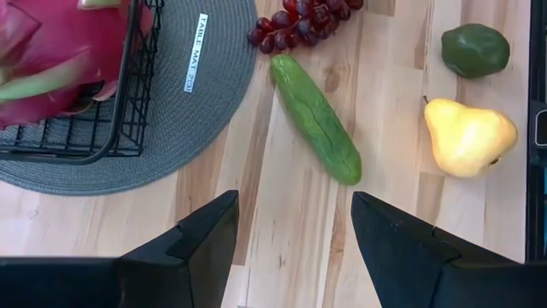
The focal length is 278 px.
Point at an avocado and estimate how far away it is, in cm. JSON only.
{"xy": [476, 50], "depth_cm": 29.8}
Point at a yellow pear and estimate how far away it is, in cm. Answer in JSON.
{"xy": [469, 135], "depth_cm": 26.3}
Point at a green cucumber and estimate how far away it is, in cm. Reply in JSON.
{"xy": [316, 118], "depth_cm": 28.0}
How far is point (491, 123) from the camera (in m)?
0.26
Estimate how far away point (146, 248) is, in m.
0.06
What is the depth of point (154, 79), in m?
0.31
